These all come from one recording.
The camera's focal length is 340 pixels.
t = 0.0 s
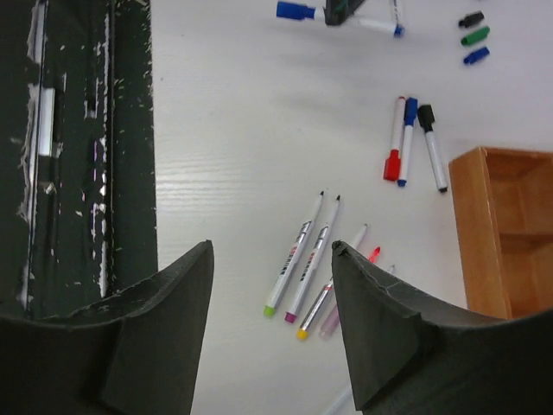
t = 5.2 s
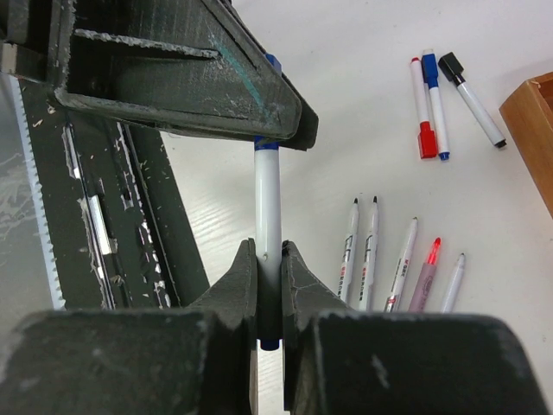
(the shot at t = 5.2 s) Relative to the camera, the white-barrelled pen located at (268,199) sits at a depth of 0.12 metres.
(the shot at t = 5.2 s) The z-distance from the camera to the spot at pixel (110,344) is 0.03 metres.
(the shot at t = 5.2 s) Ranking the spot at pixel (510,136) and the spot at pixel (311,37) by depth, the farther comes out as the spot at pixel (311,37).
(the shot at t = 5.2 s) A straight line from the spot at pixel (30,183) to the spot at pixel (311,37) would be 0.37 metres long.
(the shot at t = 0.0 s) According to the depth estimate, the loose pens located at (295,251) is 0.32 metres from the camera.
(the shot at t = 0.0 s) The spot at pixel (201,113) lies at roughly 0.35 metres from the camera.
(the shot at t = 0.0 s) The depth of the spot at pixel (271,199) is 0.34 metres.
